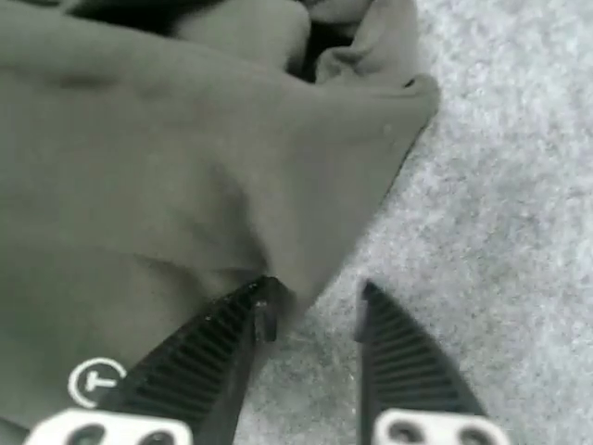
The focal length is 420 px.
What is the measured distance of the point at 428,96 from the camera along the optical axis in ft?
0.385

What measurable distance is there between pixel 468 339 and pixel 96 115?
0.132 m

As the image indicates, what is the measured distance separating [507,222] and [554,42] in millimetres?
58

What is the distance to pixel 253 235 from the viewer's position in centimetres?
12.5

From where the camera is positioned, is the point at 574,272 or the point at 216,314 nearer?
the point at 216,314

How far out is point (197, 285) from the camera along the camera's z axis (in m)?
0.130

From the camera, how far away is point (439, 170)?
5.10 inches

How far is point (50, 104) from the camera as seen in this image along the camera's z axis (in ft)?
0.378

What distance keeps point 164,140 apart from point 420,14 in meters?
0.083

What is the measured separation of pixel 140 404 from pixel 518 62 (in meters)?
0.137

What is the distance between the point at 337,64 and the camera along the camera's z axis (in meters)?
0.115

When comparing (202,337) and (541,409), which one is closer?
(202,337)

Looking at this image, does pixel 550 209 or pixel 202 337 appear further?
pixel 550 209

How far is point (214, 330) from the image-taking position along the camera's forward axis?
0.105 m

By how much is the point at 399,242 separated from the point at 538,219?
0.153 ft

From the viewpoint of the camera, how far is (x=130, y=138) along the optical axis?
119 mm

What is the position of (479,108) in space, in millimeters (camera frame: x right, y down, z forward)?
(53, -35, 129)

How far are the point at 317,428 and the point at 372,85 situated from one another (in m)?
0.106

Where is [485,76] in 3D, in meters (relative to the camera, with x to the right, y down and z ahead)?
(0.055, -0.045, 0.128)

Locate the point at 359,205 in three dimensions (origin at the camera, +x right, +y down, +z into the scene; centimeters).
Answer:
(1.6, -0.5, 12.3)

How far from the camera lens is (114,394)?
0.263 feet
